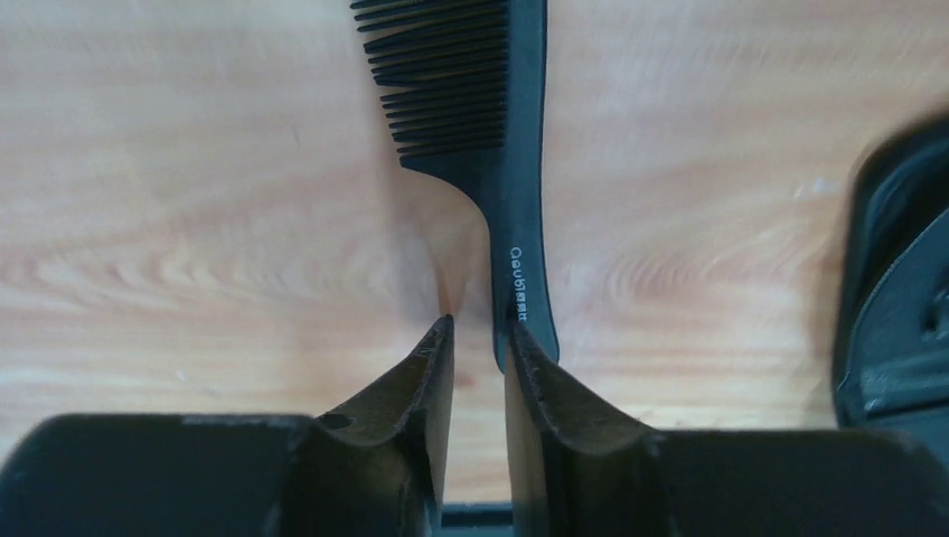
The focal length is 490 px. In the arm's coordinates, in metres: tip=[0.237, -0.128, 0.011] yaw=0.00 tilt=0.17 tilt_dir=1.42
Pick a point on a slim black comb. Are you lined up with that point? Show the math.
Slim black comb: pixel (456, 50)
Going straight down, the gripper lands at: (478, 320)
Error right in the image ≈ -0.005 m
Error up in the image ≈ 0.082 m
Image right, in the arm's axes = (cos(yaw), sin(yaw)) = (cos(0.00), sin(0.00)) = (1.000, 0.000)
Image up, in the arm's axes = (-sin(yaw), cos(yaw)) = (0.000, 1.000)
Move = error right · image right + error up · image up = -0.005 · (1.000, 0.000) + 0.082 · (0.000, 1.000) = (-0.005, 0.082) m
Target = tip + move = (0.237, -0.128) + (-0.005, 0.082) = (0.232, -0.046) m
Distance to move = √((-0.005)² + 0.082²) = 0.082 m
Lined up (within 0.02 m)? 0.082 ≥ 0.02, so no
